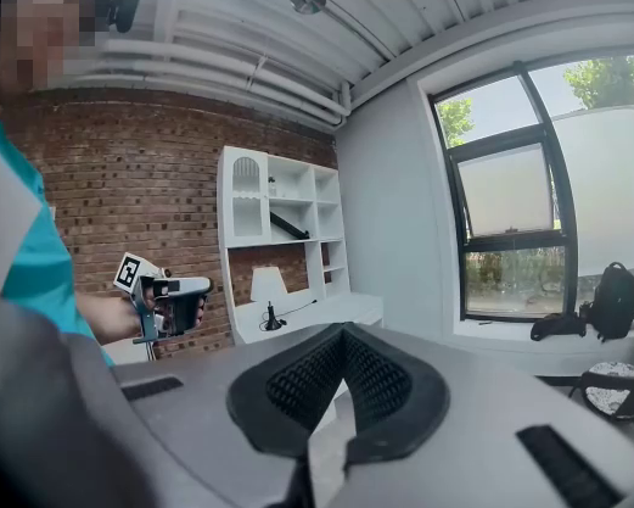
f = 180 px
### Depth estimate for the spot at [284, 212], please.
62.7 inches

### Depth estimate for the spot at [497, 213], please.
45.9 inches

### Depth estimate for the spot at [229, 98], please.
50.4 inches

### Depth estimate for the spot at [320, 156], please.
75.9 inches

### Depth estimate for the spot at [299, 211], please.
65.3 inches

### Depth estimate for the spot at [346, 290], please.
68.5 inches

